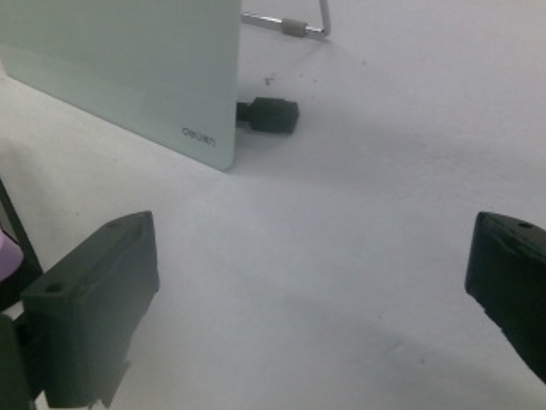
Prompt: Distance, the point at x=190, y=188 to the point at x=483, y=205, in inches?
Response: 5.4in

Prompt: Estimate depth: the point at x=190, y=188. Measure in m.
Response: 0.186m

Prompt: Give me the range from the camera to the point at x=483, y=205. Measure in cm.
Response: 16.2cm

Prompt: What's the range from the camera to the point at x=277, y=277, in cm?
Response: 15.1cm

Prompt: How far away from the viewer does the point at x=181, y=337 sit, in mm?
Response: 140mm

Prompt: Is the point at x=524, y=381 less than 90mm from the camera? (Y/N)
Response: N

